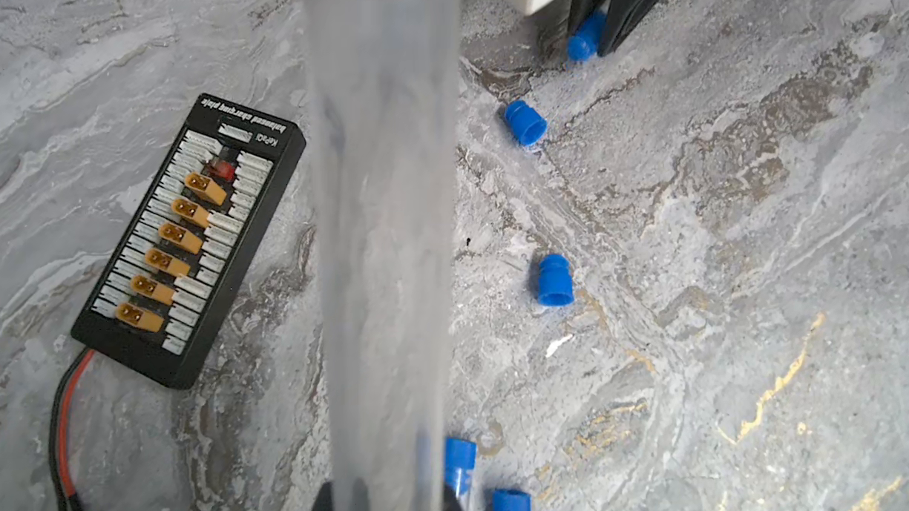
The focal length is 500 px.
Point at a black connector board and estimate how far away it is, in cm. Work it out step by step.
Position in the image: (156, 310)
Opposite edges: (137, 208), (248, 264)
Size in the image = √((248 - 137)² + (264 - 208)²) = 124 px
Physical size ≈ 6.8 cm
Depth = focal length · physical size / size in the image = 500 · 6.8 / 124 = 27.4 cm
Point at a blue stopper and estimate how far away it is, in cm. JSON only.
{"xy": [527, 124], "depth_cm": 25.9}
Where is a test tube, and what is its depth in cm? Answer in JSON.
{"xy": [512, 502], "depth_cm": 20.4}
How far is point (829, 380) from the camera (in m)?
0.210
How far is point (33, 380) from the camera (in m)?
0.268
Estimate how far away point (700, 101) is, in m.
0.258
